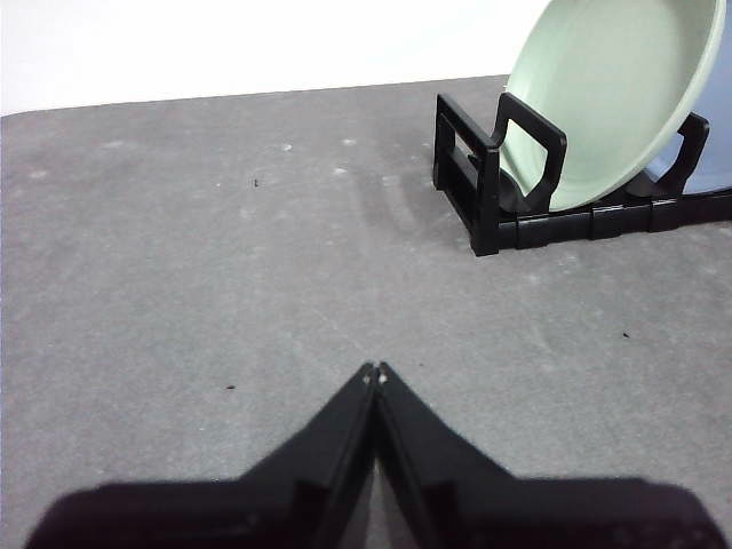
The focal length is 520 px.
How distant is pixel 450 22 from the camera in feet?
2.216

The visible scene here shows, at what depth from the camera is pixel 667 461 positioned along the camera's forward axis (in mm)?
225

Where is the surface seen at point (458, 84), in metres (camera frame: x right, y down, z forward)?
(0.109, -0.251, 0.683)

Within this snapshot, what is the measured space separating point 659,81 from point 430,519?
34.3 centimetres

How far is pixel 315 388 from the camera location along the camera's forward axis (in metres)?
0.266

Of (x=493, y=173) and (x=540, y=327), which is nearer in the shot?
(x=540, y=327)

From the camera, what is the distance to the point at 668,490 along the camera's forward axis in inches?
2.23

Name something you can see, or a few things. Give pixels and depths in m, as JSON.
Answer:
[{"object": "green plate", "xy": [612, 97], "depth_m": 0.362}]

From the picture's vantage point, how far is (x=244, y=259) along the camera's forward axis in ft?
1.197

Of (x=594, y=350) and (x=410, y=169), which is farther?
(x=410, y=169)

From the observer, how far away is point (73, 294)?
0.336 metres

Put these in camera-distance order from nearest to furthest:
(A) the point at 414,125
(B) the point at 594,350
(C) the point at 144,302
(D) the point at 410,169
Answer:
(B) the point at 594,350 → (C) the point at 144,302 → (D) the point at 410,169 → (A) the point at 414,125

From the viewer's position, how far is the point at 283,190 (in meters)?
0.449

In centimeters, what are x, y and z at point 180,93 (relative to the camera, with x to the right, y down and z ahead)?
(-25.2, -23.6, 67.7)

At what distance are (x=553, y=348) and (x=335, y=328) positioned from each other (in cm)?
12.2

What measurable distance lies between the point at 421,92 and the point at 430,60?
68mm

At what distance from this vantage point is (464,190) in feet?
1.281

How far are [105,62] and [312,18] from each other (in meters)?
0.262
